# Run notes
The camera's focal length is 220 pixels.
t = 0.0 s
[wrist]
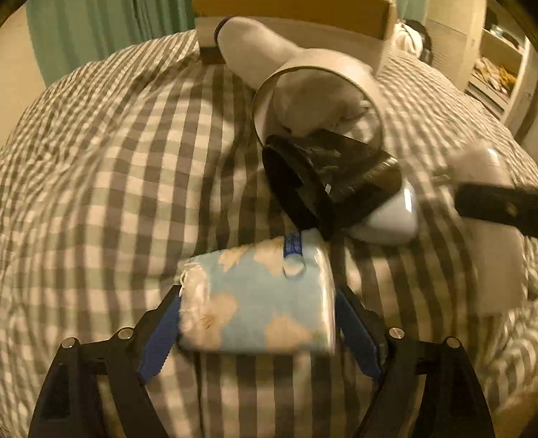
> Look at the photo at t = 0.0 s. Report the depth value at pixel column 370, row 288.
104 mm
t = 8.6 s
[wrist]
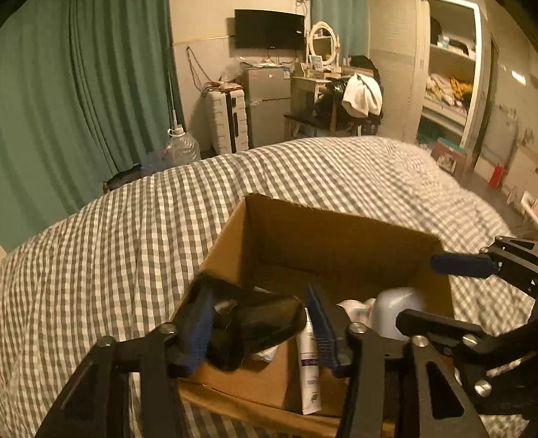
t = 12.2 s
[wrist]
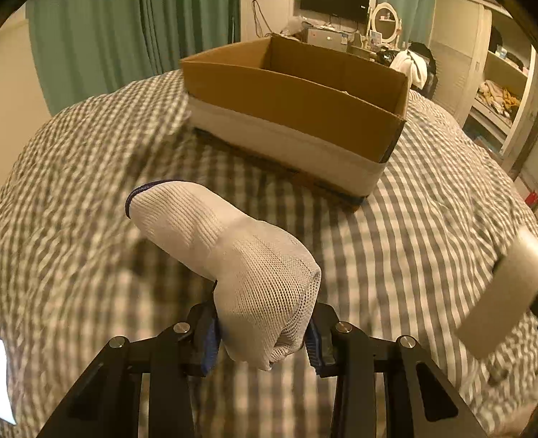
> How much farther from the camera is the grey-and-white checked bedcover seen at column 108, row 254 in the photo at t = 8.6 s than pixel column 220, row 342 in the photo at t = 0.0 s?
210 mm
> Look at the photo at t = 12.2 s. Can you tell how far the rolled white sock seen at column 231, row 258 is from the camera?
89 mm
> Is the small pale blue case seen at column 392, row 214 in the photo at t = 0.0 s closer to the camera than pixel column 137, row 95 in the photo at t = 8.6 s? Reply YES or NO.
YES
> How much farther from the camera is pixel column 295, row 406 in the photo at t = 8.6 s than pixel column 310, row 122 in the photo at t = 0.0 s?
28 mm
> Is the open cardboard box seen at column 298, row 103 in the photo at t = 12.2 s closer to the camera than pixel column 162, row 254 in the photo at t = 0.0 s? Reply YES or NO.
NO
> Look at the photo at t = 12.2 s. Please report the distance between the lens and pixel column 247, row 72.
152 mm
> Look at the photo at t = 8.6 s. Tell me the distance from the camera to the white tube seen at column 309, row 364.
178 mm
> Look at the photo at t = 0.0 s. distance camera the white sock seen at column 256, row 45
123 mm
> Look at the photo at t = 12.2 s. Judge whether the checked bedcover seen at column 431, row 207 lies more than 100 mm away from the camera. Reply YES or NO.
YES
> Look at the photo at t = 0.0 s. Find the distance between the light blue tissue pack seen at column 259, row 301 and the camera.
88 mm
